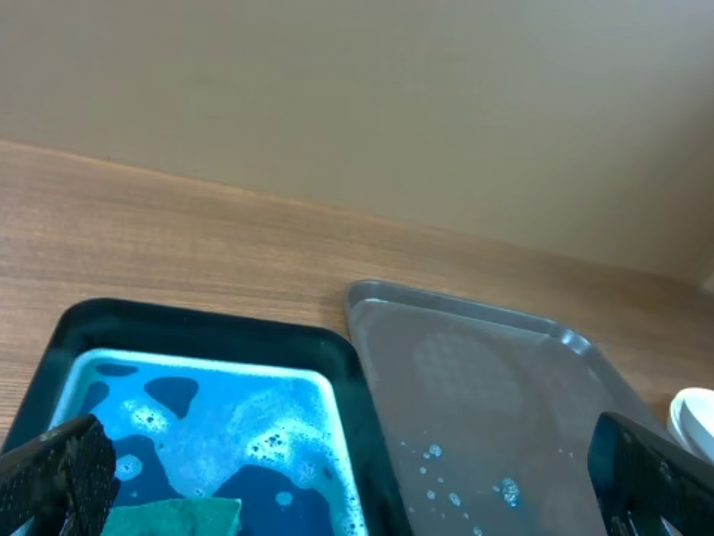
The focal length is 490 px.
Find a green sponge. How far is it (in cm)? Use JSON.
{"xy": [179, 515], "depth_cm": 21.2}
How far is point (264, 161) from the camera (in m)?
0.602
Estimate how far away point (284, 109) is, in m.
0.573
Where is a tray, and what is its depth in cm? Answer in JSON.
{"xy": [228, 399], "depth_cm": 31.4}
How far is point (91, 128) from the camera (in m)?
0.531
